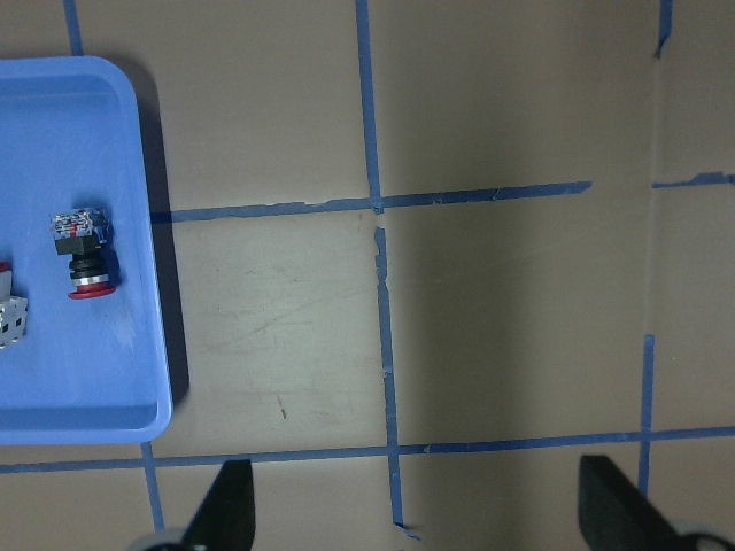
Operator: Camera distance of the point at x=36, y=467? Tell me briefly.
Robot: From the viewpoint of this photo, the point at x=36, y=467 is 52.6 centimeters away.
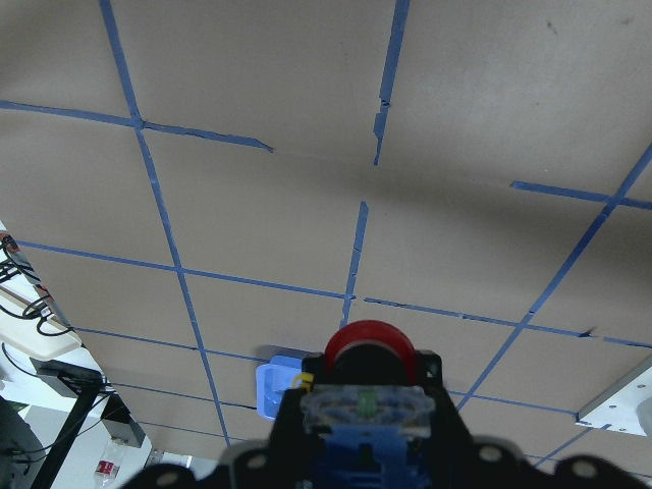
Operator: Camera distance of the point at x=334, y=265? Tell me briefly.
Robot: From the viewpoint of this photo, the point at x=334, y=265 is 60.2 centimeters away.
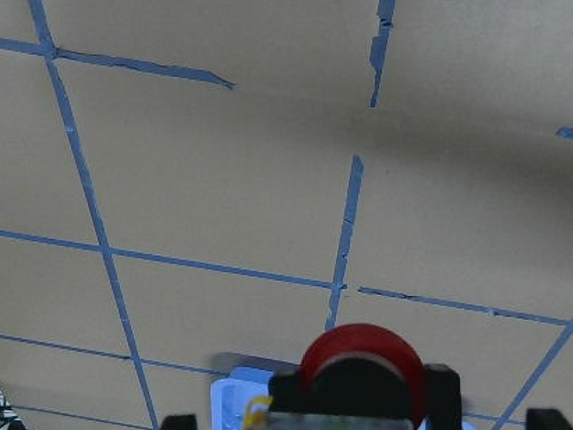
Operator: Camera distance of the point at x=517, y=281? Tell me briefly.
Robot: From the viewpoint of this photo, the point at x=517, y=281 is 59.8 centimeters away.
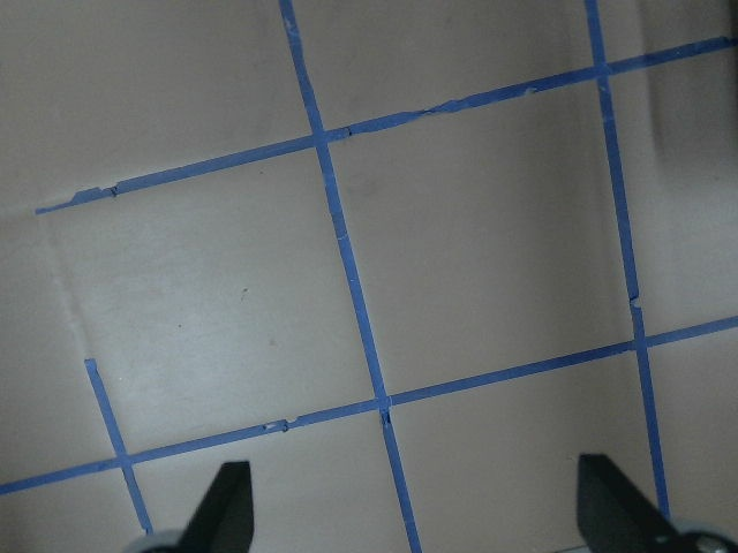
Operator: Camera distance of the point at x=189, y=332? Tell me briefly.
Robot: From the viewpoint of this photo, the point at x=189, y=332 is 47.5 centimeters away.
